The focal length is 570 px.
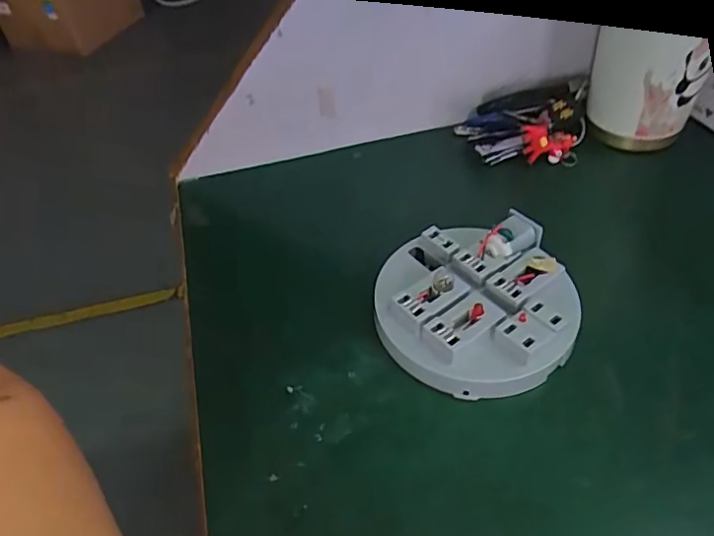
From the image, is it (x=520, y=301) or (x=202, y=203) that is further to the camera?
(x=202, y=203)

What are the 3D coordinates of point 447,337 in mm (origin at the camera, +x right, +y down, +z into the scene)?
(43, 33, 273)

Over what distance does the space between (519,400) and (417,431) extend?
52mm

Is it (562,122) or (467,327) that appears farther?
(562,122)

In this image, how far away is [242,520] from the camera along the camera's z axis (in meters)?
0.240

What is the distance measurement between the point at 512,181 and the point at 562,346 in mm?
168

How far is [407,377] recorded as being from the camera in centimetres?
28.1

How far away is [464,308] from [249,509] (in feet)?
0.445

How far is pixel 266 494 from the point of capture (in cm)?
24.7

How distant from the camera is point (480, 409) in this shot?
0.889 feet

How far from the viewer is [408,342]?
281mm

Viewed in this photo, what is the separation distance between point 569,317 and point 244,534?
0.177m

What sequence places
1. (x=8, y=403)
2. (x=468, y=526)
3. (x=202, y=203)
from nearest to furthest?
(x=468, y=526)
(x=8, y=403)
(x=202, y=203)

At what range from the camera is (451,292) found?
0.954 feet

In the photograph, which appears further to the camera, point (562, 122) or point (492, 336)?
point (562, 122)

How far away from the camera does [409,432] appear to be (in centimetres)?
26.2

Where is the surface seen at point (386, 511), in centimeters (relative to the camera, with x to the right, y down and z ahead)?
(1.2, 10.5, 24.4)

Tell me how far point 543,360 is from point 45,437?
237 millimetres

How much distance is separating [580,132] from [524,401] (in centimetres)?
22.2

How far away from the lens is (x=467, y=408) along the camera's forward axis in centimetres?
27.1

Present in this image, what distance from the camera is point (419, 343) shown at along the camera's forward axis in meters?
0.279

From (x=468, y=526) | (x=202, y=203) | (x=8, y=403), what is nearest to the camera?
(x=468, y=526)

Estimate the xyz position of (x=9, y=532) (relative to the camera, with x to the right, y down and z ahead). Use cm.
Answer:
(-13.4, 10.2, 22.0)
